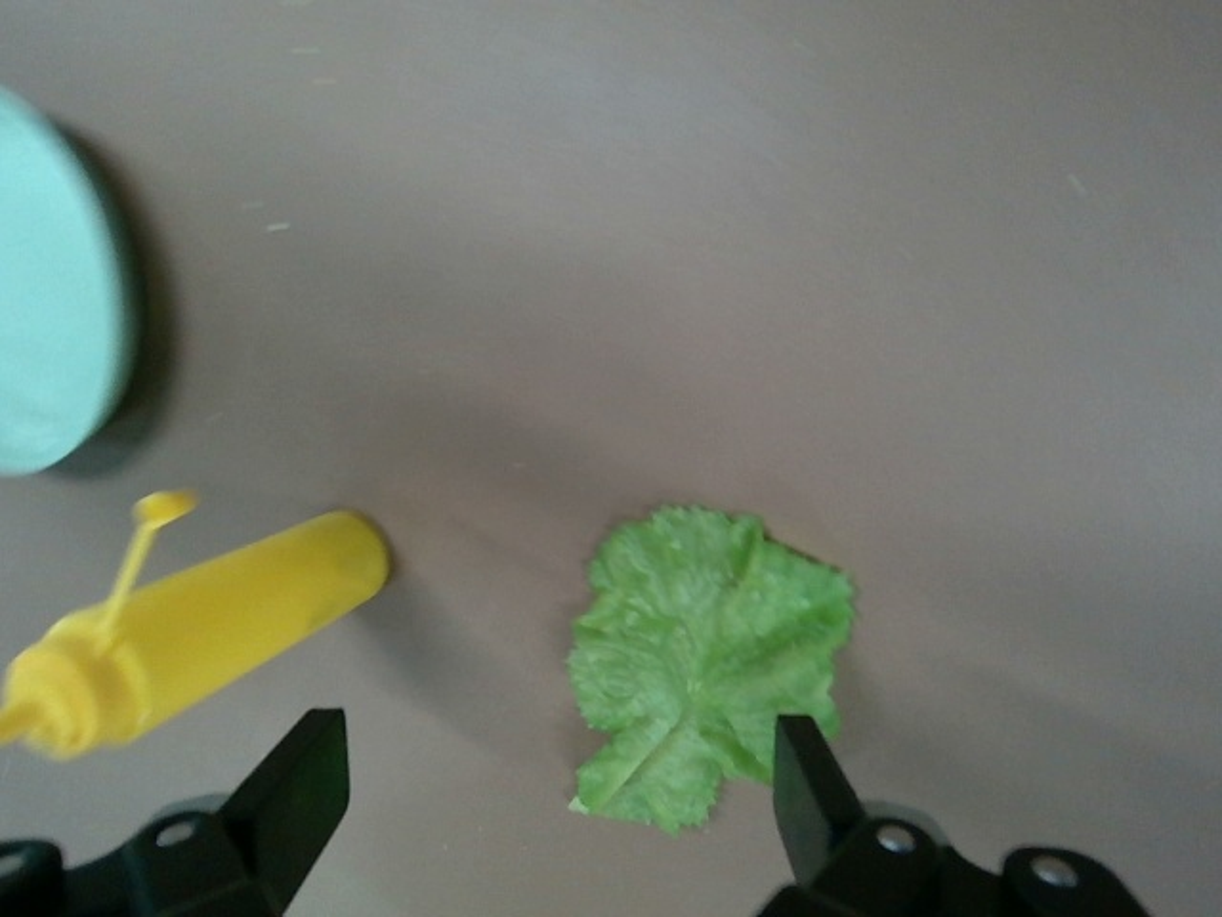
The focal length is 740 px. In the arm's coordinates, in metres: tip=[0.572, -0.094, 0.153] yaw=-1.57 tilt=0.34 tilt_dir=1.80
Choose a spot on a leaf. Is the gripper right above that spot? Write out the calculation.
Leaf: at (711, 631)
Going straight down, the gripper lands at: (705, 539)
Error right in the picture ≈ 0.004 m
Error up in the picture ≈ -0.038 m
Picture right, in the arm's axes = (cos(yaw), sin(yaw)) = (cos(-1.57), sin(-1.57)) = (0.001, -1.000)
Picture up, in the arm's axes = (-sin(yaw), cos(yaw)) = (1.000, 0.001)
Move = error right · picture right + error up · picture up = 0.004 · (0.001, -1.000) + (-0.038) · (1.000, 0.001) = (-0.038, -0.004) m
Target = tip + move = (0.572, -0.094) + (-0.038, -0.004) = (0.534, -0.098) m
Length of the move = √((-0.038)² + (-0.004)²) = 0.038 m
Lined up (within 0.02 m)? 0.038 ≥ 0.02, so no
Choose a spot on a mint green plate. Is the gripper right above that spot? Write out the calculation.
Mint green plate: at (65, 285)
Going straight down, the gripper lands at: (705, 539)
Error right in the picture ≈ -0.345 m
Error up in the picture ≈ 0.110 m
Picture right, in the arm's axes = (cos(yaw), sin(yaw)) = (cos(-1.57), sin(-1.57)) = (0.001, -1.000)
Picture up, in the arm's axes = (-sin(yaw), cos(yaw)) = (1.000, 0.001)
Move = error right · picture right + error up · picture up = -0.345 · (0.001, -1.000) + 0.110 · (1.000, 0.001) = (0.110, 0.345) m
Target = tip + move = (0.572, -0.094) + (0.110, 0.345) = (0.682, 0.251) m
Length of the move = √(0.110² + 0.345²) = 0.362 m
Lined up (within 0.02 m)? 0.362 ≥ 0.02, so no
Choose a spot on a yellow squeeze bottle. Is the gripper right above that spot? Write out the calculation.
Yellow squeeze bottle: at (125, 663)
Going straight down, the gripper lands at: (705, 539)
Error right in the picture ≈ -0.150 m
Error up in the picture ≈ -0.012 m
Picture right, in the arm's axes = (cos(yaw), sin(yaw)) = (cos(-1.57), sin(-1.57)) = (0.001, -1.000)
Picture up, in the arm's axes = (-sin(yaw), cos(yaw)) = (1.000, 0.001)
Move = error right · picture right + error up · picture up = -0.150 · (0.001, -1.000) + (-0.012) · (1.000, 0.001) = (-0.012, 0.150) m
Target = tip + move = (0.572, -0.094) + (-0.012, 0.150) = (0.560, 0.056) m
Length of the move = √((-0.012)² + 0.150²) = 0.150 m
Lined up (within 0.02 m)? 0.150 ≥ 0.02, so no
